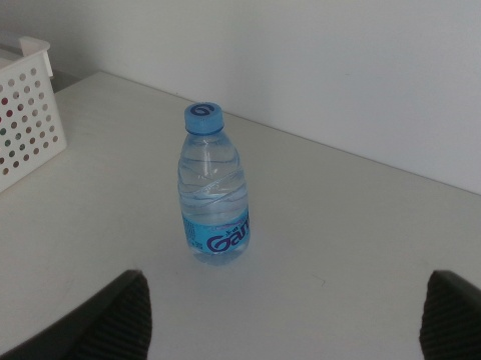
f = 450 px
<question>Left/right offset of the blue cap with respect to the end effector, in millimetres? Roughly is fine.</question>
<answer>left by 59 millimeters</answer>
<question>How much do the fingers need to go left or right to get in line with the bottle, in millimetres? Roughly is fine.</question>
<answer>left by 53 millimeters</answer>
<question>Is the gripper going to be short of the bottle even after moving 150 millimeters in the direction it points?</question>
<answer>yes</answer>
<question>how far do I still have to push forward to be even with the blue cap
In millimetres, please. Roughly is fine.</question>
<answer>266 millimeters</answer>
